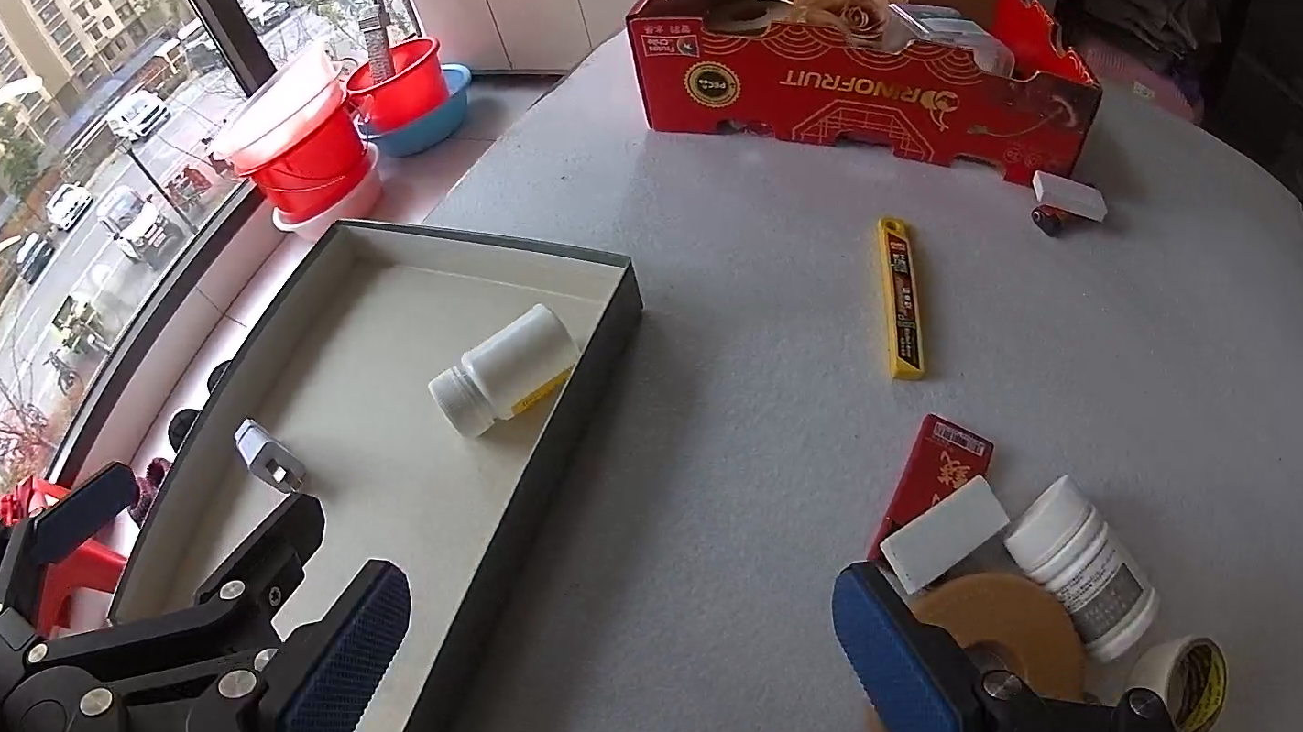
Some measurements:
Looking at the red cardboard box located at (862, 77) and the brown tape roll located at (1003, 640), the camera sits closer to the brown tape roll.
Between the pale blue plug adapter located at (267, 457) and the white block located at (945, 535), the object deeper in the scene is the pale blue plug adapter.
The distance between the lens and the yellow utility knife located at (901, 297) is 0.242 meters.
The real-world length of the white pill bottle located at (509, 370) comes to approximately 0.061 meters.
